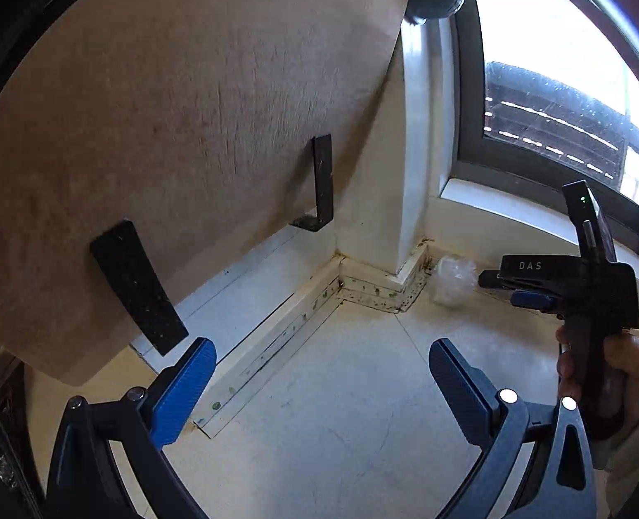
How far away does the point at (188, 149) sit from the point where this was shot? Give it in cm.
8.8 centimeters
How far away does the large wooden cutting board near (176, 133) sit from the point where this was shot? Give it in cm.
7.9 centimeters
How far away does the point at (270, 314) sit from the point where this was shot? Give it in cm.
26.6 centimeters
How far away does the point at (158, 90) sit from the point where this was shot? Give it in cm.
6.0 centimeters
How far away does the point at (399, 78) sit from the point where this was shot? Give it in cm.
17.4 centimeters
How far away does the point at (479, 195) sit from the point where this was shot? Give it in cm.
31.7 centimeters
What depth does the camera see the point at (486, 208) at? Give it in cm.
28.1 centimeters
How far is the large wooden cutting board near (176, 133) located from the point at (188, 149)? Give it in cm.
1.0 centimeters
